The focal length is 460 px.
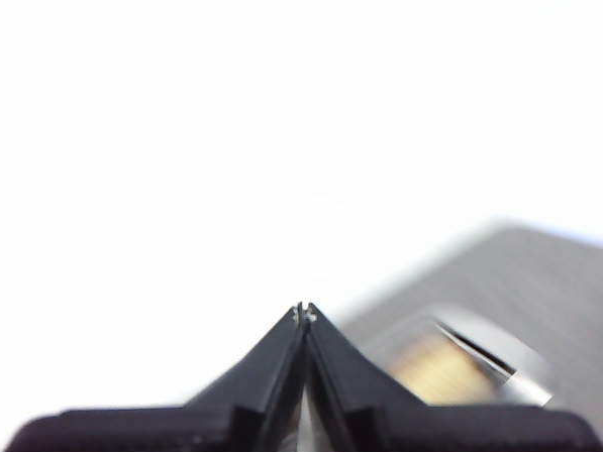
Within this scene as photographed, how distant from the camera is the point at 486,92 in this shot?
3.330ft

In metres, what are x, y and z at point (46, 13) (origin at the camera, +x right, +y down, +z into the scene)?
(-0.338, -0.283, 0.613)

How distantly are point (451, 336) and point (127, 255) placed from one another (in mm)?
499

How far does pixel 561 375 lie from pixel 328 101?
581 millimetres

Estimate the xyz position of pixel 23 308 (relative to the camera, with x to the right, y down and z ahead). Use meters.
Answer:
(-0.404, 0.120, 0.673)

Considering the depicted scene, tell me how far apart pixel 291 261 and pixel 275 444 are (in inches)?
32.10

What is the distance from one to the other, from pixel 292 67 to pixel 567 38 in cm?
72.1

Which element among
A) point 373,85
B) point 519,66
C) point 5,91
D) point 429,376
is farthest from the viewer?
point 519,66

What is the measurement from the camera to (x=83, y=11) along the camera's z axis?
63.1 cm

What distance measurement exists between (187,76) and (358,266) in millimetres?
522

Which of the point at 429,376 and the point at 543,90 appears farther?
the point at 543,90

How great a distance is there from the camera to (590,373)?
66.8 cm

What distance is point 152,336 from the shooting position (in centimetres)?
78.1

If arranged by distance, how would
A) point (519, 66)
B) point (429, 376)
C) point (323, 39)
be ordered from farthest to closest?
point (519, 66) > point (323, 39) > point (429, 376)

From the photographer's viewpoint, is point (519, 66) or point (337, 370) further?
point (519, 66)

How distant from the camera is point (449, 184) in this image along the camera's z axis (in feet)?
3.515

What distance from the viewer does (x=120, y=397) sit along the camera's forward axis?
2.539 ft

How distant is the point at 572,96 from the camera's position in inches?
45.96

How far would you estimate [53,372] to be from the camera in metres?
0.710

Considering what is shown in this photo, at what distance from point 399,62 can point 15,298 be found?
76.0 cm

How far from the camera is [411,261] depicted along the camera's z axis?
1.057 meters

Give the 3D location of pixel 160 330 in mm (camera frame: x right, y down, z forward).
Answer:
(-241, 179, 787)
